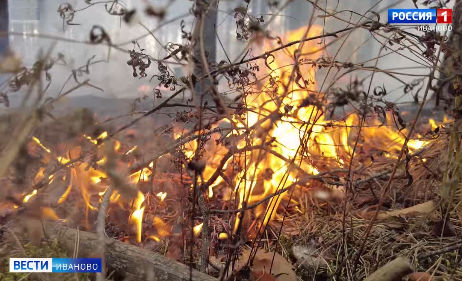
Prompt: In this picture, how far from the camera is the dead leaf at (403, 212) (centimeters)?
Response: 92.1 cm

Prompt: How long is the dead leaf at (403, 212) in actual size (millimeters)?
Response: 130 mm

